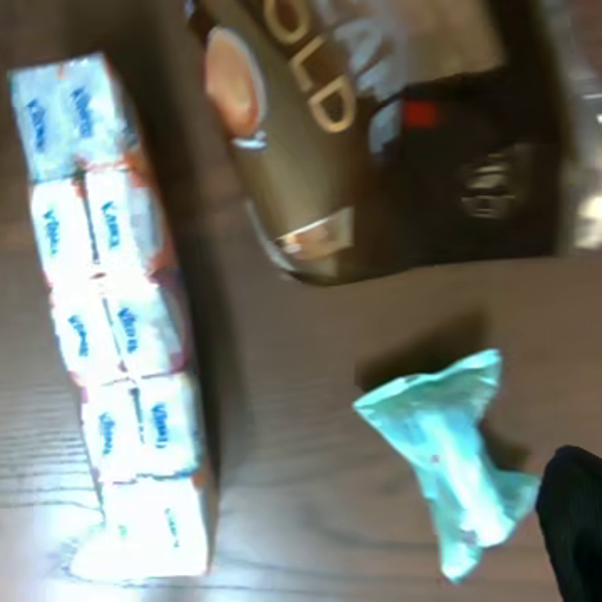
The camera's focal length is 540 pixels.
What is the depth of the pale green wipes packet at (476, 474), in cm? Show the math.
Actual span ≈ 10.6 cm
Opposite edges: (423, 374), (509, 535)
Span in pixels = √((509 − 423)² + (535 − 374)²) = 183 px
Distance from the camera = focal length × actual span / span in pixels = 540 × 10.6 / 183 = 31.3 cm
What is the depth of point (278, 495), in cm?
35.8
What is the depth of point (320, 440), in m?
0.354
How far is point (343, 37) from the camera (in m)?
0.199
